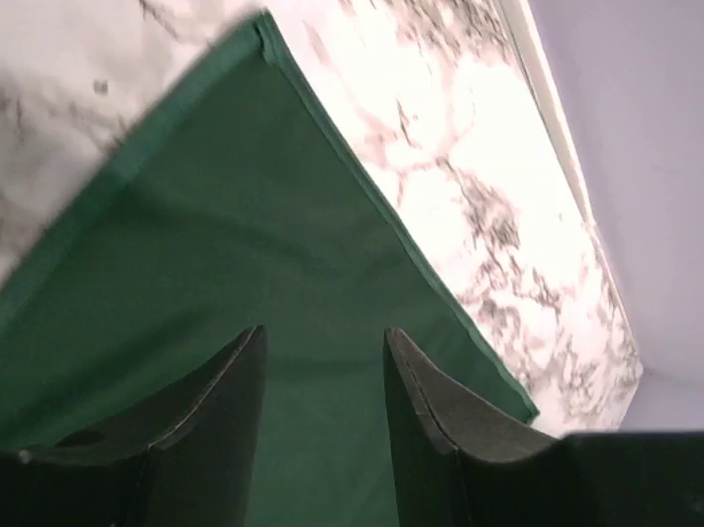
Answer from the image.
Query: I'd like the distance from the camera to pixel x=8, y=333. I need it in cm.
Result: 15.2cm
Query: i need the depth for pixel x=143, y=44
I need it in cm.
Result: 15.6cm
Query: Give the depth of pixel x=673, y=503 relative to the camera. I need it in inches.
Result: 1.2in
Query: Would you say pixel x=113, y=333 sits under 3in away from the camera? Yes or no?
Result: no
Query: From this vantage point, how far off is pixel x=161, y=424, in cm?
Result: 7.9cm
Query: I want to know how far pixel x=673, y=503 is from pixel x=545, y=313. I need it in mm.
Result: 462mm
